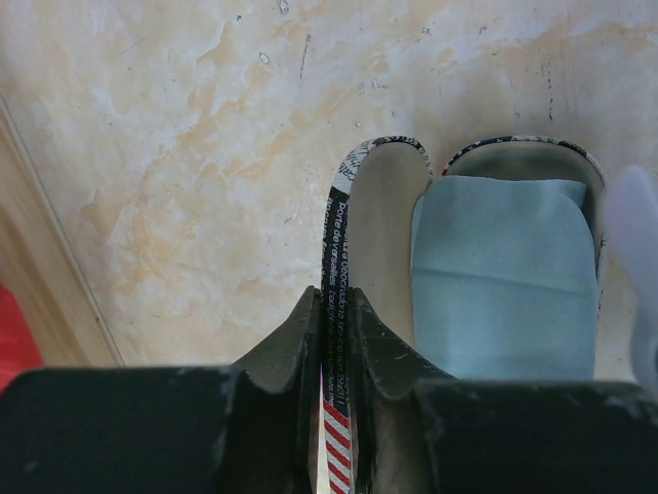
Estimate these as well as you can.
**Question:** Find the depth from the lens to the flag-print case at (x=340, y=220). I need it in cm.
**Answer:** The depth is 11.8 cm.

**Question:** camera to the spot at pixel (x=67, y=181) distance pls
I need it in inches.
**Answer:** It's roughly 11.0 in from the lens.

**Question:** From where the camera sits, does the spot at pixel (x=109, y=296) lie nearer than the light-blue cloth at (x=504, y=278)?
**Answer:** Nope

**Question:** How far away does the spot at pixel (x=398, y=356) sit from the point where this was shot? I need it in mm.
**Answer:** I'd estimate 85 mm.

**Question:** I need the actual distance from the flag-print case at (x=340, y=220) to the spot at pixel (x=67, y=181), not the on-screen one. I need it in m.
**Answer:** The distance is about 0.253 m.

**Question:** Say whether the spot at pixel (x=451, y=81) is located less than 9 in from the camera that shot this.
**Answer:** Yep

